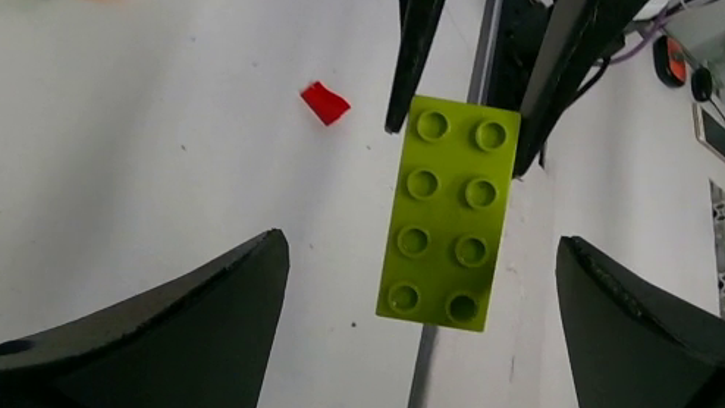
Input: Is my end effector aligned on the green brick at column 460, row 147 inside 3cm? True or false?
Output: true
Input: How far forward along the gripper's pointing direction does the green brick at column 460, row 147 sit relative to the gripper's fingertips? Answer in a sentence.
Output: The forward offset of the green brick at column 460, row 147 from the gripper's fingertips along the gripper's pointing direction is 2.4cm.
